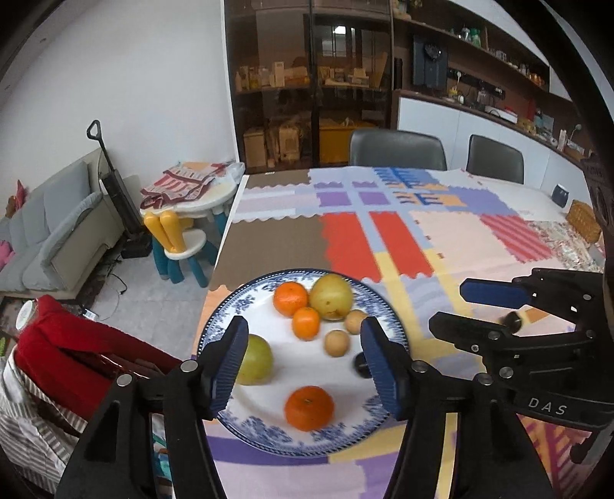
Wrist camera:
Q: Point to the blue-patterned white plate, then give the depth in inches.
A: (x=230, y=307), 10.3 inches
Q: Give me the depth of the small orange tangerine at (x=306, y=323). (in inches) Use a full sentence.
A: Looking through the camera, the small orange tangerine at (x=306, y=323) is about 8.9 inches away.
